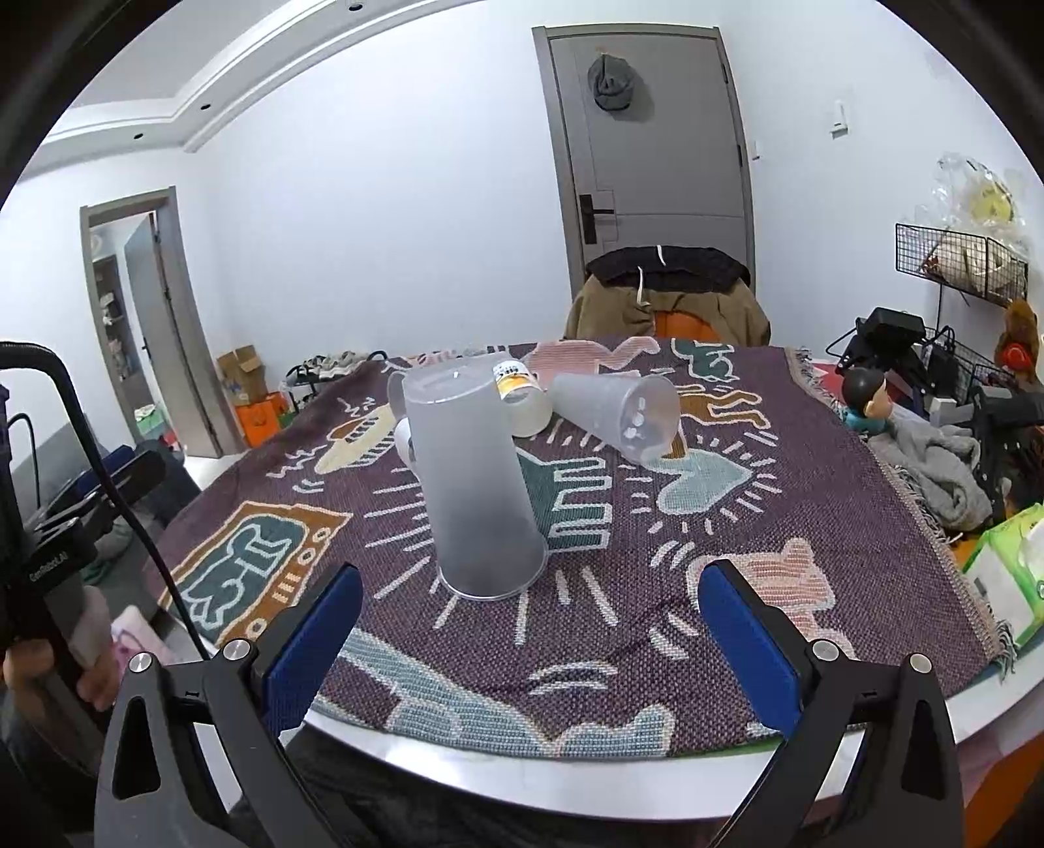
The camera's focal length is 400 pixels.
In the real world, how wide is the frosted cup at (632, 410)?

6.9 centimeters

From this vantage point, how far off is the patterned cloth at (603, 661)?

21.0 centimeters

